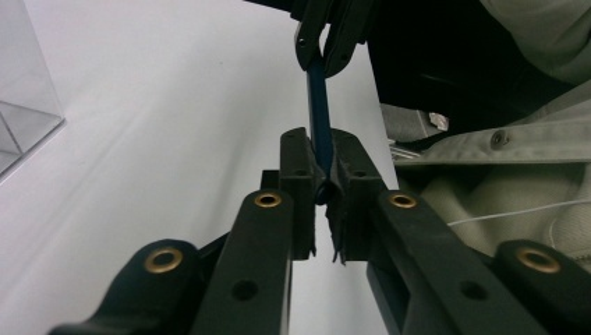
What distance is the handle at (318, 105) from the camera at?
Options: 0.058 metres | 0.109 metres
0.109 metres
please estimate depth for the spot at pixel (329, 166)
Options: 0.453 metres | 0.097 metres | 0.210 metres
0.097 metres
Compare the depth of the spot at pixel (456, 78) and the spot at pixel (572, 49). Which is farther?
Options: the spot at pixel (456, 78) | the spot at pixel (572, 49)
the spot at pixel (456, 78)
